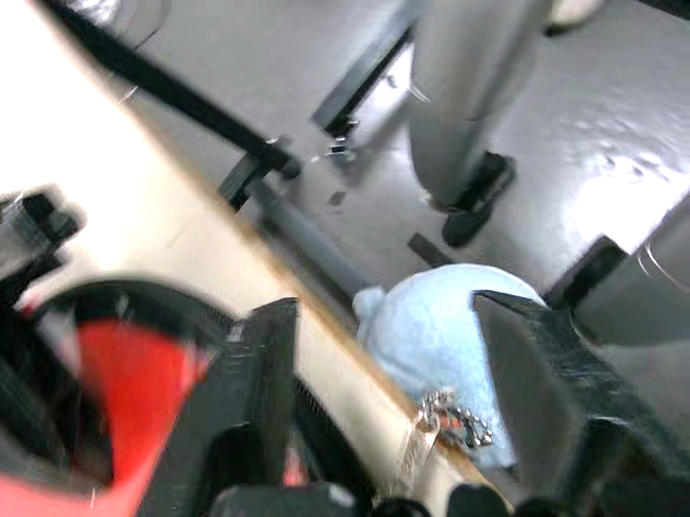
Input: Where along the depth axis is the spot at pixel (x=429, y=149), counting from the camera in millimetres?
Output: 433 mm
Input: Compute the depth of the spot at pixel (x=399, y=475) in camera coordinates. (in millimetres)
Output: 134 mm
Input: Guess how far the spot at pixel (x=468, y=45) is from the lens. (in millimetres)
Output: 299 mm
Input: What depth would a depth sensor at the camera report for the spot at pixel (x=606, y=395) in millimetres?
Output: 64 mm
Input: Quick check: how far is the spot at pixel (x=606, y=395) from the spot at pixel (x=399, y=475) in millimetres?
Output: 88 mm
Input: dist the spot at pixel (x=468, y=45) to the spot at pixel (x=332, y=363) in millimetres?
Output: 259 mm
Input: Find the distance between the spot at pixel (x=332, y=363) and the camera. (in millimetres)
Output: 149 mm
